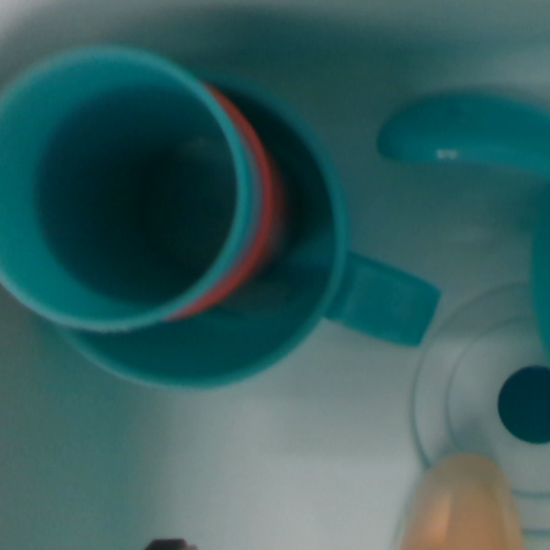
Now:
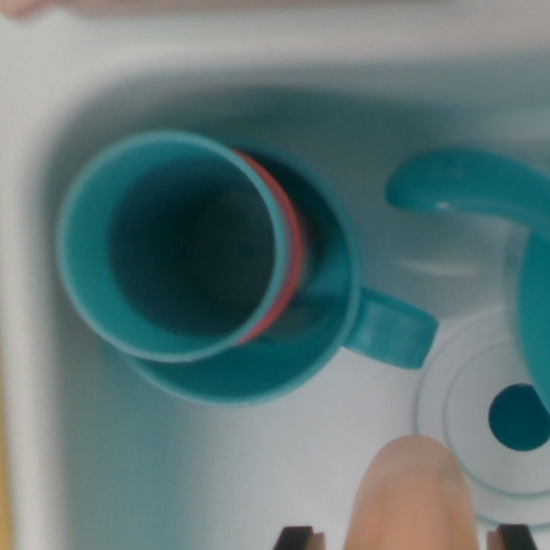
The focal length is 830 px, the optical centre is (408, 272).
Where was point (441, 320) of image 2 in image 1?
[443, 290]
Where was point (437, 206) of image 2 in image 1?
[438, 155]
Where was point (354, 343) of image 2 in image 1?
[338, 314]
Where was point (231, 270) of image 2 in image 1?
[197, 233]
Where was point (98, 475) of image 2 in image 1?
[34, 472]
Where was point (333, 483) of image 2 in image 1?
[319, 482]
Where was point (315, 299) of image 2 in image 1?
[297, 267]
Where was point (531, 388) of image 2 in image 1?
[548, 370]
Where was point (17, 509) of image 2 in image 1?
out of view
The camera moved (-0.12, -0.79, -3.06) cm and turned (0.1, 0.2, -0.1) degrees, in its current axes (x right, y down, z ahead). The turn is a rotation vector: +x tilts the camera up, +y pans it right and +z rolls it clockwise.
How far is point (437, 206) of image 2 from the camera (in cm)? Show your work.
Match in image 1: (438, 155)
Lens distortion: small
Without the rotation = (438, 155) rotated by (-0.1, -0.2, 0.1) degrees = (435, 157)
Disparity in y = 157 - 206 = -49 px
Pixels from centre = 157 - 272 = -115 px
Depth = (focal length * move down - pixels from centre * move ahead) / disparity = (830 * (-0.79) - (-115) * (-3.06)) / (-49) = (-655.7 - 351.9) / (-49) = -1007.6 / (-49) = 20.6 cm
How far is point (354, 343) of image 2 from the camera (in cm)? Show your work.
Match in image 1: (338, 314)
Lens distortion: small
Without the rotation = (338, 314) rotated by (-0.1, -0.2, 0.1) degrees = (335, 315)
Disparity in y = 315 - 343 = -28 px
Pixels from centre = 315 - 272 = 43 px
Depth = (focal length * move down - pixels from centre * move ahead) / disparity = (830 * (-0.79) - 43 * (-3.06)) / (-28) = (-655.7 - (-131.58)) / (-28) = -524.12 / (-28) = 18.7 cm
